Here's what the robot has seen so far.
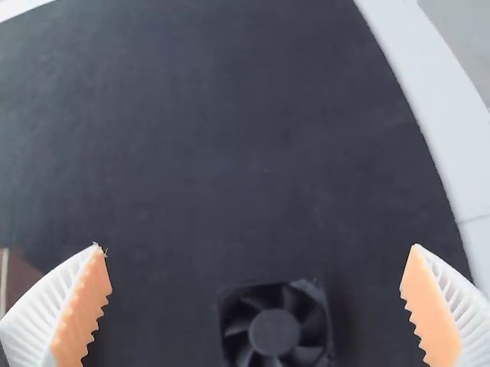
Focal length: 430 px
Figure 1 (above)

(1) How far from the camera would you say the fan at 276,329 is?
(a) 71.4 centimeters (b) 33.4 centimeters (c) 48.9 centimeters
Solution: (b) 33.4 centimeters
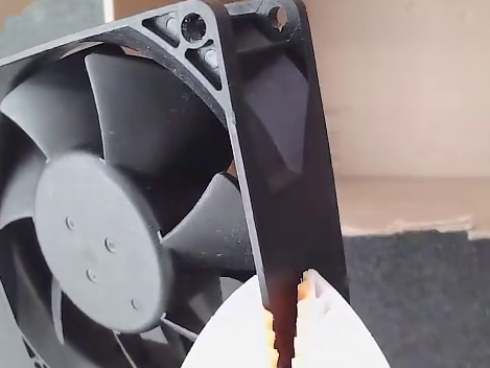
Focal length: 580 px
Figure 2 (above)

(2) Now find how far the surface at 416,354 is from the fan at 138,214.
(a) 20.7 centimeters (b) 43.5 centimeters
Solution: (a) 20.7 centimeters
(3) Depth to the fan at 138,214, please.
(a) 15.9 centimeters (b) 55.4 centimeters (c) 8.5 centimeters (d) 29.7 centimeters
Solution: (a) 15.9 centimeters
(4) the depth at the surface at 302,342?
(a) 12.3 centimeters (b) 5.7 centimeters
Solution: (a) 12.3 centimeters
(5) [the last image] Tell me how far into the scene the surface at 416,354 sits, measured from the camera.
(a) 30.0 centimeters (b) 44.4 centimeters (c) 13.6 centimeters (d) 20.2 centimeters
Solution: (a) 30.0 centimeters
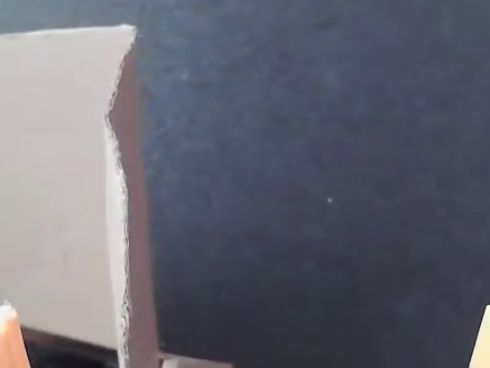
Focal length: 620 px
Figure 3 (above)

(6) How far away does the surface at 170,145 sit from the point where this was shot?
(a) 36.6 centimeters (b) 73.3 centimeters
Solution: (a) 36.6 centimeters
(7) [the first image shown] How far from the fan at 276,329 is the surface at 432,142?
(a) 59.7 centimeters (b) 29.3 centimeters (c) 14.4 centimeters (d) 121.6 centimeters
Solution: (b) 29.3 centimeters
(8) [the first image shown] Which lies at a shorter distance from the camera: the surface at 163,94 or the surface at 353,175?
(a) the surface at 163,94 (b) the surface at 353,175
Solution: (b) the surface at 353,175
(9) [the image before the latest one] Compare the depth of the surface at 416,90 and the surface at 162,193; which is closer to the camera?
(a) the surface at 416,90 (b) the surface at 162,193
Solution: (b) the surface at 162,193
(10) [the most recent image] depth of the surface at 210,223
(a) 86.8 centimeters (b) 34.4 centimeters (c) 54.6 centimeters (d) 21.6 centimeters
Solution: (b) 34.4 centimeters
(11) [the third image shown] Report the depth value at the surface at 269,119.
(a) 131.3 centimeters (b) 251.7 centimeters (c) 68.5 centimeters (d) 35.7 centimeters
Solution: (d) 35.7 centimeters
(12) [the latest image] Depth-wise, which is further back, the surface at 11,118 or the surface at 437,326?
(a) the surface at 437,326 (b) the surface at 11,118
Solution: (a) the surface at 437,326
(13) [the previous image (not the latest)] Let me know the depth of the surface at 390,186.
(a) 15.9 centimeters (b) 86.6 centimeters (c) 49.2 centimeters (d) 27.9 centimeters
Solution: (d) 27.9 centimeters
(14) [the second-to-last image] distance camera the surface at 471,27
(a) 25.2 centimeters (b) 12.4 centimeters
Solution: (a) 25.2 centimeters
